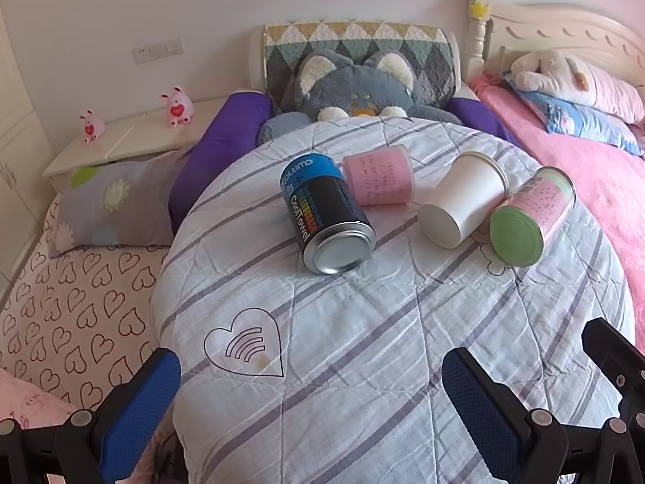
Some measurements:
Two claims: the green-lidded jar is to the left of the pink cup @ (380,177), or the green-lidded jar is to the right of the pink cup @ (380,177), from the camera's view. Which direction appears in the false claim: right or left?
Left
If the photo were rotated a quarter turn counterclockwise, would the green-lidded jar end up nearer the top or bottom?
Top
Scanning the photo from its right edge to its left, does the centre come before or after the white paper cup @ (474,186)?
After
